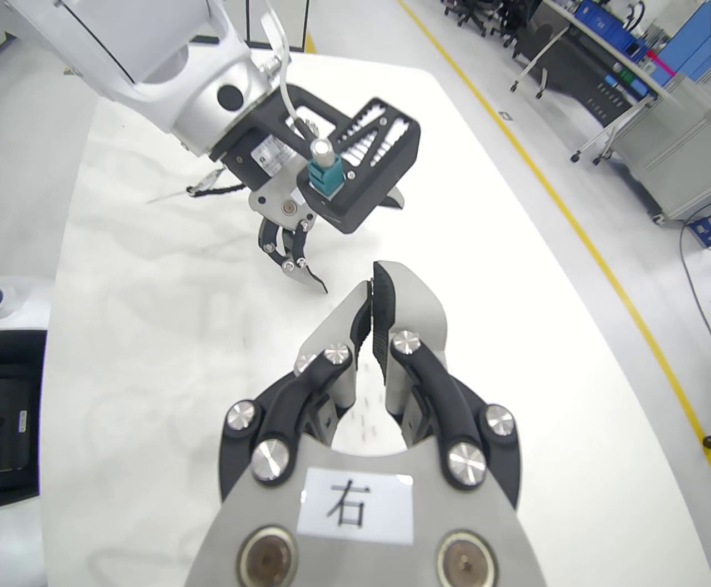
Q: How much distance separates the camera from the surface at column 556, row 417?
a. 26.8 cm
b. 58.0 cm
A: a
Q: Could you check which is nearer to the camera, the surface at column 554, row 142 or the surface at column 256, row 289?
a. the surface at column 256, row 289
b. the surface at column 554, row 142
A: a
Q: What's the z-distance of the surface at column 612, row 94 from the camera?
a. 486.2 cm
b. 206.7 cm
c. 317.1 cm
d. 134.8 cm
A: b
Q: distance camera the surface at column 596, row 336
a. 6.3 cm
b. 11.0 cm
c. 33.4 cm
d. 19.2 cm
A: c
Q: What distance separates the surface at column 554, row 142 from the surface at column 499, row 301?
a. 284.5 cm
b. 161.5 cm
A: a
